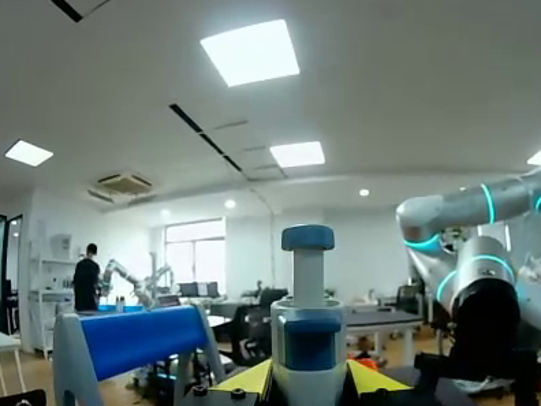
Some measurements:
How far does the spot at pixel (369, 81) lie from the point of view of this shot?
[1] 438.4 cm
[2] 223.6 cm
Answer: [2] 223.6 cm
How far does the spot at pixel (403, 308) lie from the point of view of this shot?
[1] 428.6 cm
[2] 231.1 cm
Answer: [1] 428.6 cm
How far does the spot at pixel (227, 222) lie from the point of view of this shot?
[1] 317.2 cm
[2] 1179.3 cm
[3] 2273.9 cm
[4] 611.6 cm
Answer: [4] 611.6 cm
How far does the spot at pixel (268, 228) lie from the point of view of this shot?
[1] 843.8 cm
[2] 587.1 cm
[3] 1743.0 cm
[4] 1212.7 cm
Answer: [2] 587.1 cm
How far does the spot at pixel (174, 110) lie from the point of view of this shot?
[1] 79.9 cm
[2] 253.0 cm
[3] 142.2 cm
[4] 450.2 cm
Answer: [2] 253.0 cm
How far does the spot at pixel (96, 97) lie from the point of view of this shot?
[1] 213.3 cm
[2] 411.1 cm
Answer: [1] 213.3 cm
